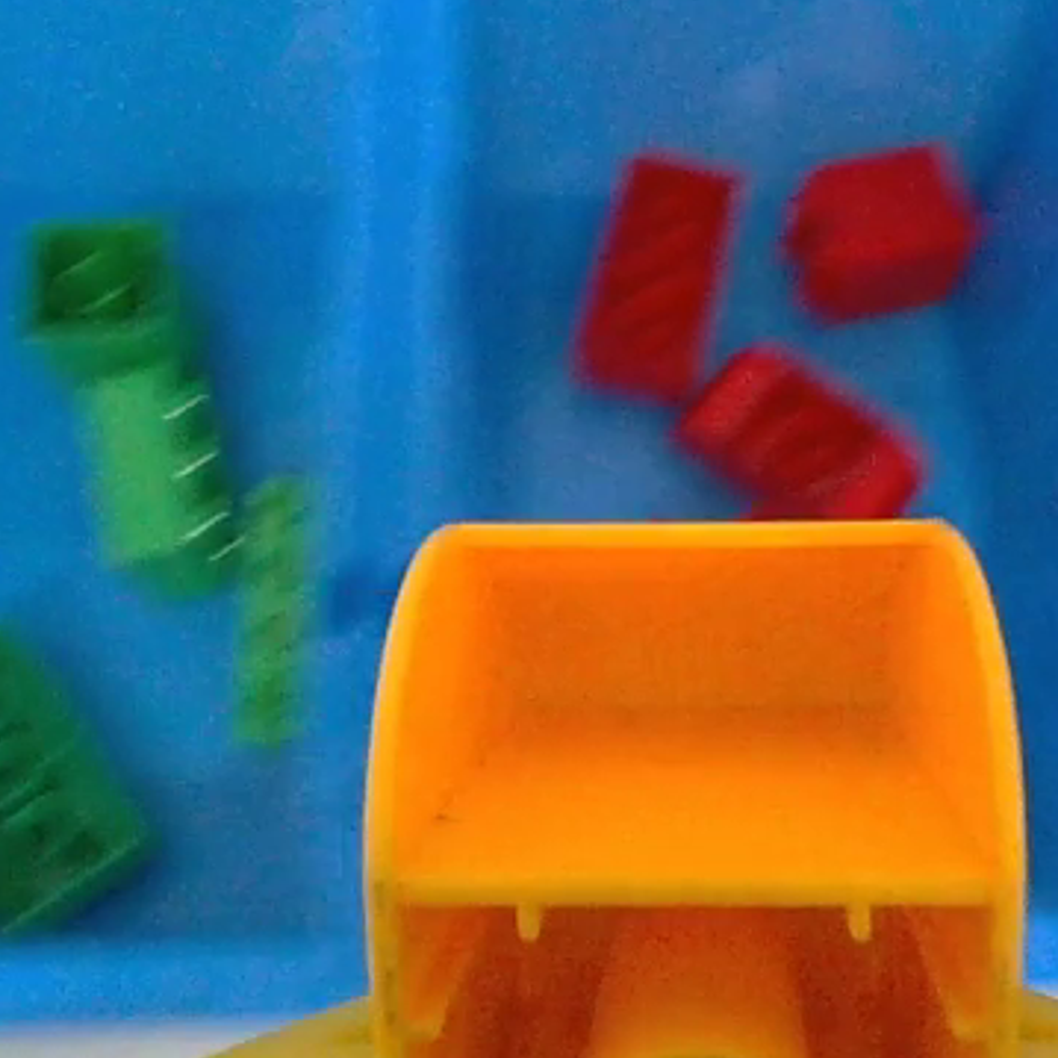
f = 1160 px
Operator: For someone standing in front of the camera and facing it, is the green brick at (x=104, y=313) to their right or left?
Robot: right
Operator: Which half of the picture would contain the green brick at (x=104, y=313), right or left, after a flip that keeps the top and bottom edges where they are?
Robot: right
